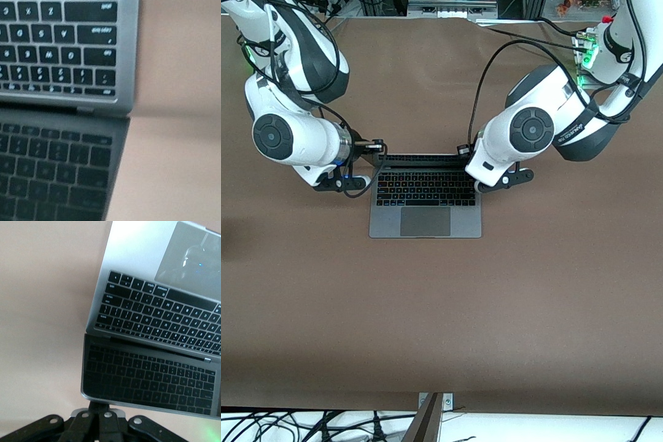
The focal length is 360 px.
[INFO] depth of the spot at pixel (26,178): 20.1 cm
[INFO] depth to the spot at pixel (139,80): 31.0 cm
[INFO] camera distance the spot at pixel (176,154) minus the spot at pixel (7,207): 17.4 cm
[INFO] range the spot at pixel (139,80) to the spot at pixel (7,207): 17.4 cm
[INFO] viewer distance to the spot at pixel (79,164): 22.3 cm
[INFO] the spot at pixel (20,220) depth: 16.2 cm
